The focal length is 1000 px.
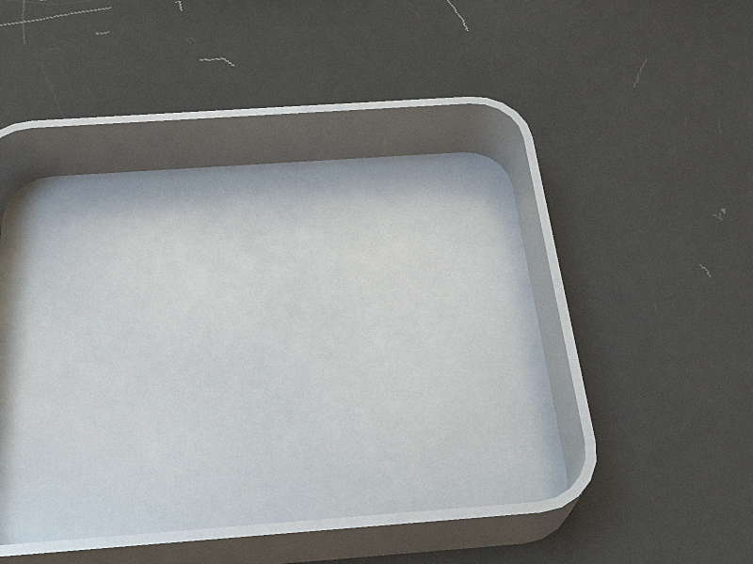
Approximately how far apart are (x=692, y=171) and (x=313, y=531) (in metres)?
0.143

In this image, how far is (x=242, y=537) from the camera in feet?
0.634

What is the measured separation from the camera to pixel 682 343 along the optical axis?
0.241 metres

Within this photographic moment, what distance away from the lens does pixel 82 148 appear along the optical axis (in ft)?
0.817

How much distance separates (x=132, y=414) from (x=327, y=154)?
0.273 ft

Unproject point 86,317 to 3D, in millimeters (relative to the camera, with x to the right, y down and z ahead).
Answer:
(-69, 8, 238)

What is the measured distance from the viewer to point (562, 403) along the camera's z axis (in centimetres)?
22.1

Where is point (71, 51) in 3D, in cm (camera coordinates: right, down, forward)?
(-8.6, -6.5, 28.3)

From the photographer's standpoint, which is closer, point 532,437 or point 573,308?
point 532,437

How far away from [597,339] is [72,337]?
12.5 cm

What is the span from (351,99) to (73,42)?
0.081 m

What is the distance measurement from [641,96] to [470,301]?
0.278 ft

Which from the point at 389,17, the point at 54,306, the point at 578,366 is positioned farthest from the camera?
the point at 389,17

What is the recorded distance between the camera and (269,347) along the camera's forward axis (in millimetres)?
235

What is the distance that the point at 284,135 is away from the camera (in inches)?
9.92

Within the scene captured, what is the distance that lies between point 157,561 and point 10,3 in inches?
6.90

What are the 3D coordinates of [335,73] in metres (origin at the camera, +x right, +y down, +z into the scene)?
(-0.011, -0.058, 0.281)

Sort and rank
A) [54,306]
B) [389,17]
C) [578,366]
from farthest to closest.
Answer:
[389,17], [54,306], [578,366]

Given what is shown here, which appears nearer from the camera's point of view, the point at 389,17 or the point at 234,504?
the point at 234,504

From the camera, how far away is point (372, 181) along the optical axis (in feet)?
0.850

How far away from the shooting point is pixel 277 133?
0.822ft

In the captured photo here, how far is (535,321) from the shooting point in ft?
0.787
